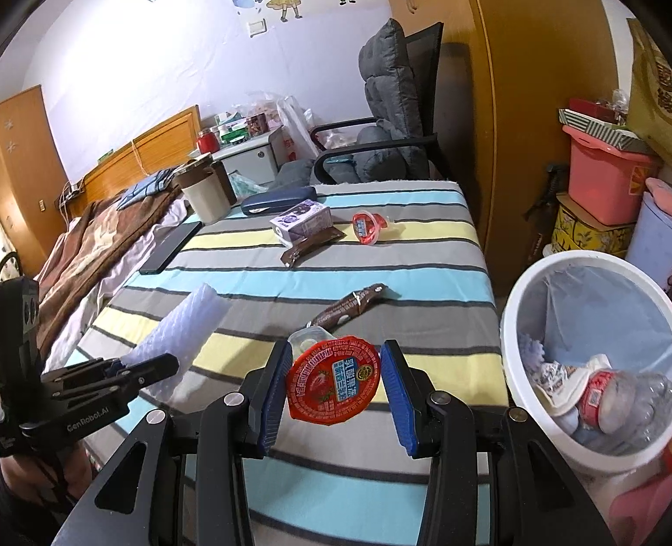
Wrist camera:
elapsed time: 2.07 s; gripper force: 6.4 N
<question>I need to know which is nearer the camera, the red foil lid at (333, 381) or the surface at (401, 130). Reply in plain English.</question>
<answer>Between the surface at (401, 130) and the red foil lid at (333, 381), the nearer to the camera turns out to be the red foil lid at (333, 381).</answer>
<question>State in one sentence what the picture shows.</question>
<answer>The picture shows two black grippers working over a striped cloth in a bedroom, one holding a red-lidded cup and the other a piece of bubble wrap.</answer>
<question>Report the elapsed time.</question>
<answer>The elapsed time is 2.07 s.</answer>
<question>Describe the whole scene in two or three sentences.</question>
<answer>A gripper holds a small cup with a red lid above a surface covered in a striped cloth, where brown wrappers, a small box and a dark case are lying. Another gripper on the left holds a piece of bubble wrap, and a lined bin containing plastic bottles stands on the right. Behind them are a bed, a cushioned office chair and wooden cabinets.</answer>
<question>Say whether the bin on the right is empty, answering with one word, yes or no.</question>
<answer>No</answer>
